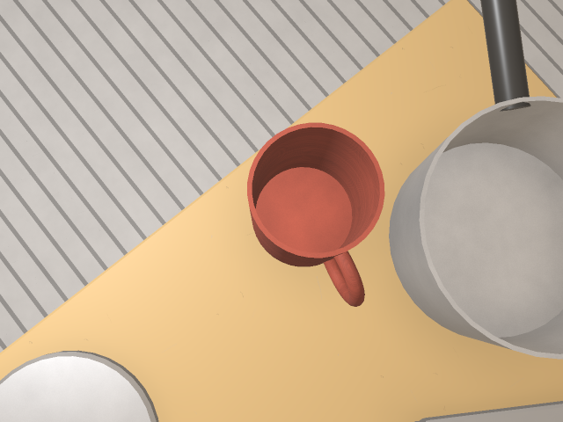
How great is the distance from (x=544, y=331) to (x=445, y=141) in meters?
0.176

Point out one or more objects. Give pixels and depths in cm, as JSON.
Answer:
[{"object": "mug", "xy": [317, 200], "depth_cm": 42.8}]

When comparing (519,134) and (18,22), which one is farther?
(18,22)

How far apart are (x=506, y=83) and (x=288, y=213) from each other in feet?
0.604

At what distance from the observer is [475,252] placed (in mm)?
425

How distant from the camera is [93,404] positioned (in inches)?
15.32

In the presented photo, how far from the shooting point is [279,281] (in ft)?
1.381

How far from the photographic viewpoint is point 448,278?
1.383 ft

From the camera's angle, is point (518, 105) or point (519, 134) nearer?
point (518, 105)

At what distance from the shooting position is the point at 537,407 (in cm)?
40.2

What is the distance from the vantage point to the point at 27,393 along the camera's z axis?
0.389 m

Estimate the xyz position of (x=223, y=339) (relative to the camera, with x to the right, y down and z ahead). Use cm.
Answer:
(-4.6, 10.1, 41.3)

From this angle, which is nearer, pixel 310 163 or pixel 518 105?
pixel 518 105

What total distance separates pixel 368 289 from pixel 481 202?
118 millimetres

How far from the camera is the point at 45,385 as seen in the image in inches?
15.37

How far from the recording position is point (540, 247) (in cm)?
42.8

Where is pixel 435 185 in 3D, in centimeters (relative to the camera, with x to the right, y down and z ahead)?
(12.6, -2.1, 43.3)

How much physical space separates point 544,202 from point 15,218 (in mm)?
958
